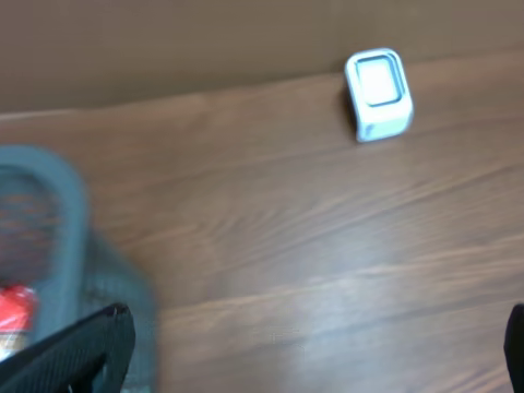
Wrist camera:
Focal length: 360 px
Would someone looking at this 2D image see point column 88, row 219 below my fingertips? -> no
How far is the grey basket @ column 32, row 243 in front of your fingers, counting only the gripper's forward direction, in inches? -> 9.6 inches
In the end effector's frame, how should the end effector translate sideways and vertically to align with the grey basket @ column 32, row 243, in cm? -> 30.1 centimetres to the left, then 13.8 centimetres down
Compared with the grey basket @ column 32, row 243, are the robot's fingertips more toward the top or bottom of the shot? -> bottom
